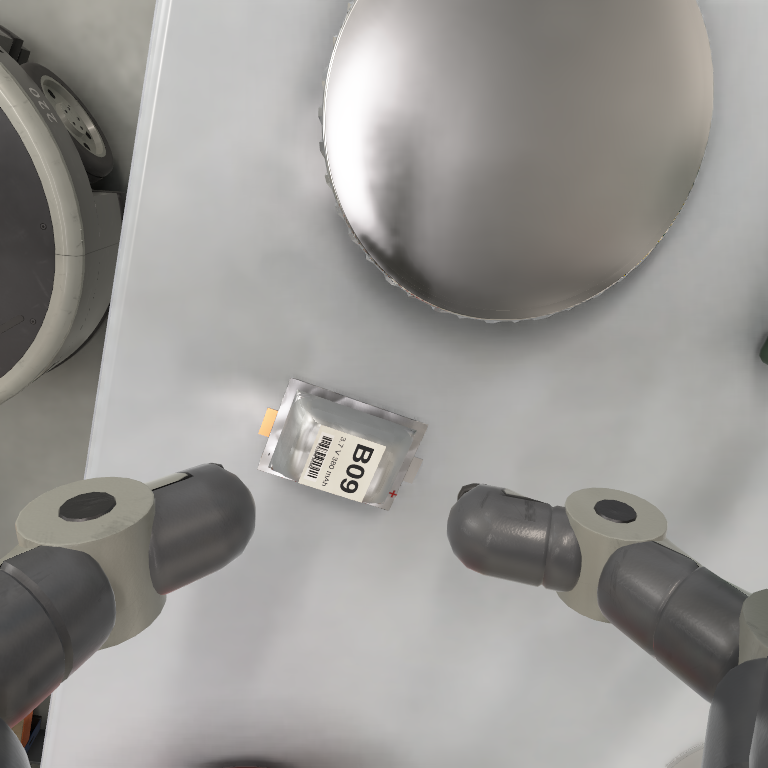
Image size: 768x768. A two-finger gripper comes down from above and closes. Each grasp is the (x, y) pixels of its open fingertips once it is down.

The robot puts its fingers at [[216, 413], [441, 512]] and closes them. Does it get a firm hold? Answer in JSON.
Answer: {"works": true}

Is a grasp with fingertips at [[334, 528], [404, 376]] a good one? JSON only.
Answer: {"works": true}

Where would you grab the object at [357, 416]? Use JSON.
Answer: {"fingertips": [[317, 505], [369, 380]]}

